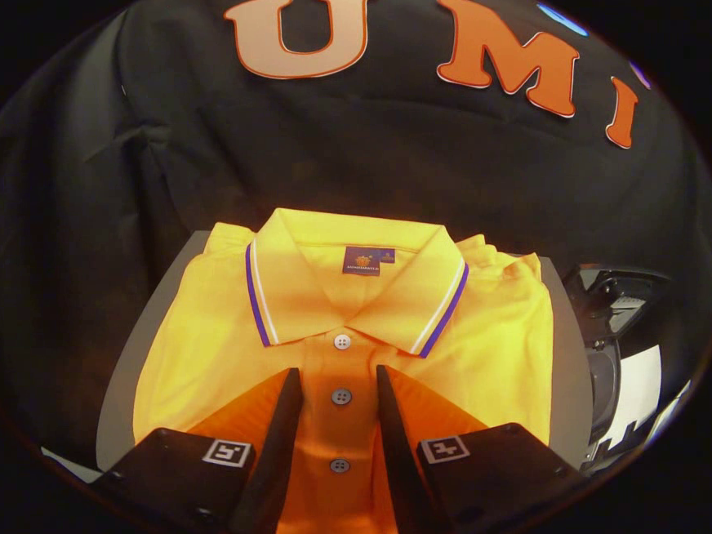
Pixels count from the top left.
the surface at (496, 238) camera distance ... 29.8 inches
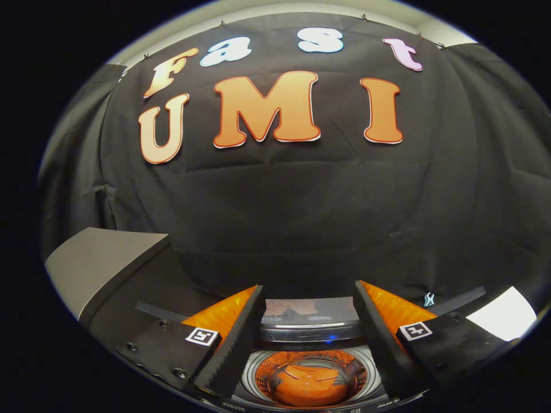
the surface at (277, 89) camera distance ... 21.6 inches
